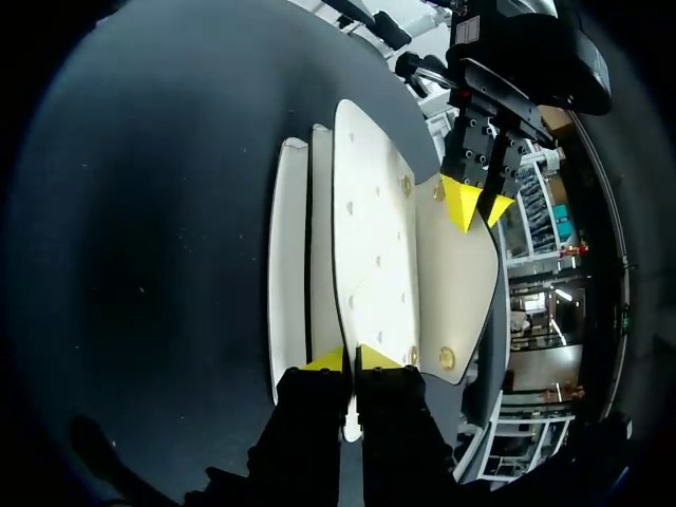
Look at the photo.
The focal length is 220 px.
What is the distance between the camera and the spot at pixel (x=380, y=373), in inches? Approximately 3.2 inches
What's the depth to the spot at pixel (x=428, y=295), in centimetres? Approximately 18.4 centimetres
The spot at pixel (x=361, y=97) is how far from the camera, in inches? Approximately 10.7 inches
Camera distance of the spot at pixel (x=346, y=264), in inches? Approximately 4.4 inches
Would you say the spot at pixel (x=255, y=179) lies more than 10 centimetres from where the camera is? Yes
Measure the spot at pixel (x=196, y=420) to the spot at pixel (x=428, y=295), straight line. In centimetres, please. Approximately 19.7 centimetres
